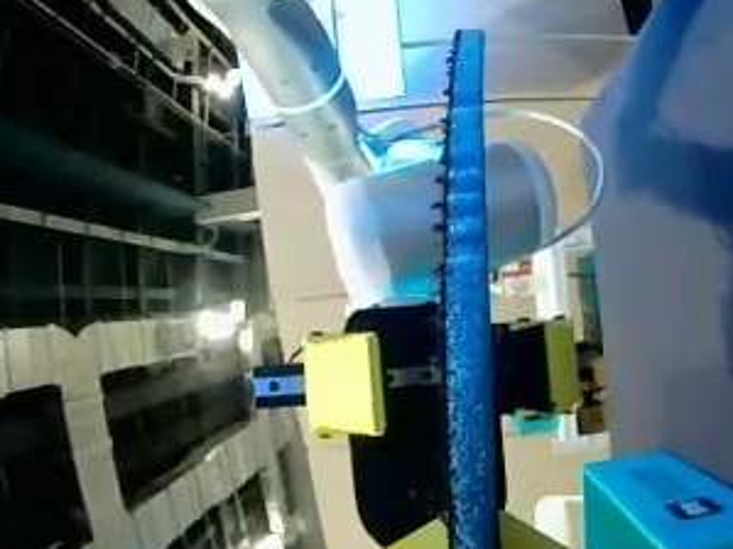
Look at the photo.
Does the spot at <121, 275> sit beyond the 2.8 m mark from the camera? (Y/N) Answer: Y
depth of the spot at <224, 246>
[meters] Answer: 6.074 m
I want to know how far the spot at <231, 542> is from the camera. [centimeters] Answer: 537.9 cm
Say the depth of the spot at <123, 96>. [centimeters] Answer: 451.8 cm
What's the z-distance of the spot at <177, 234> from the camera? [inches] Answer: 213.6 in
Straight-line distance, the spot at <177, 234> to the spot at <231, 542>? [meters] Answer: 3.525 m
